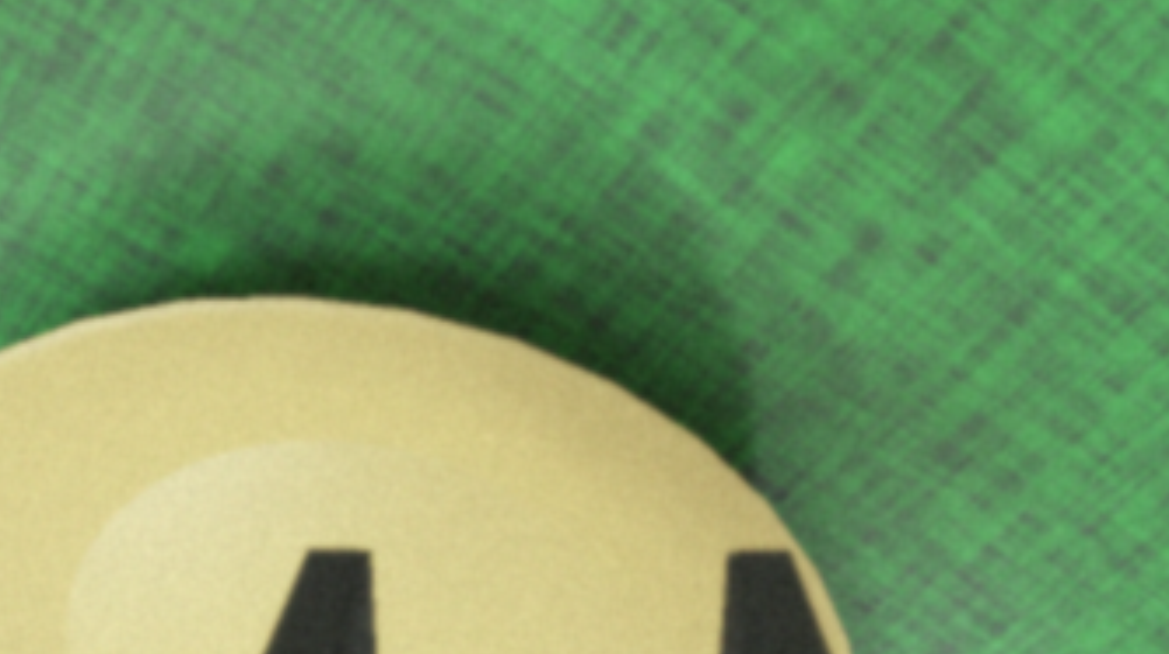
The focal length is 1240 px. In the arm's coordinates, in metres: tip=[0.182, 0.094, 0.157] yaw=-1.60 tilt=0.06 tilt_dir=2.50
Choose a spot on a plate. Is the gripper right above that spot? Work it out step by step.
Plate: pixel (159, 571)
Where the gripper would land: (572, 226)
Offset right in the picture ≈ -0.077 m
Offset up in the picture ≈ -0.074 m
Picture right, in the arm's axes = (cos(yaw), sin(yaw)) = (cos(-1.60), sin(-1.60)) = (-0.029, -1.000)
Picture up, in the arm's axes = (-sin(yaw), cos(yaw)) = (1.000, -0.029)
Move = offset right × picture right + offset up × picture up = -0.077 × (-0.029, -1.000) + (-0.074) × (1.000, -0.029) = (-0.072, 0.079) m
Target = tip + move = (0.182, 0.094) + (-0.072, 0.079) = (0.110, 0.173) m
Distance to move = √((-0.072)² + 0.079²) = 0.107 m
Lined up (within 0.02 m)? 0.107 ≥ 0.02, so no
